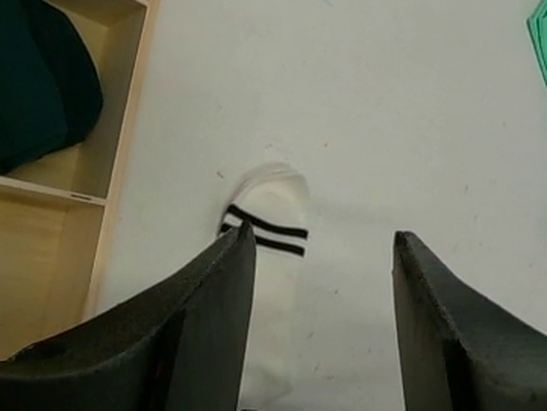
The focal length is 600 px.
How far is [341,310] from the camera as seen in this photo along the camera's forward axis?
49.4 cm

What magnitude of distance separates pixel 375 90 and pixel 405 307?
43.1 cm

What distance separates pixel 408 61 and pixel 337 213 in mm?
178

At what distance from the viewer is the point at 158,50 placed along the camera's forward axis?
386mm

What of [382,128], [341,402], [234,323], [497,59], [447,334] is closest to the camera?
[447,334]

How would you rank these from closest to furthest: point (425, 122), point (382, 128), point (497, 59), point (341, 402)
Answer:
1. point (341, 402)
2. point (382, 128)
3. point (425, 122)
4. point (497, 59)

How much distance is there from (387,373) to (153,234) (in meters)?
0.264

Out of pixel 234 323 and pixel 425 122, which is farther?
pixel 425 122

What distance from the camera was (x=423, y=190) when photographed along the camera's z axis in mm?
569

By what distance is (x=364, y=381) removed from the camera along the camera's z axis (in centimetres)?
51.1

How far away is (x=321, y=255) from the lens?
0.480 metres

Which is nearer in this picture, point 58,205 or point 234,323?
point 234,323

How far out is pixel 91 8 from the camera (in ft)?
1.113

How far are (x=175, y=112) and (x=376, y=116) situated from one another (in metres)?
0.205

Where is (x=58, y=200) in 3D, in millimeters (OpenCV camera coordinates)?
(-111, -3, 325)

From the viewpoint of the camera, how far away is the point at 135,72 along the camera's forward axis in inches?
12.74

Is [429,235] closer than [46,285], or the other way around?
[46,285]

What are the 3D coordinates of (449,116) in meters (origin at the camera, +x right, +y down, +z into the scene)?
(0.184, -0.094, 0.602)

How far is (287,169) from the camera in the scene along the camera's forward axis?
17.97 inches

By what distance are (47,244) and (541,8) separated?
67.7cm

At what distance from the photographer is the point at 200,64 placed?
40.7 cm

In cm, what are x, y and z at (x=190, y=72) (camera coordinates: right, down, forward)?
(-5.5, -9.0, 40.2)

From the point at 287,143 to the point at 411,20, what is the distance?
0.694 ft
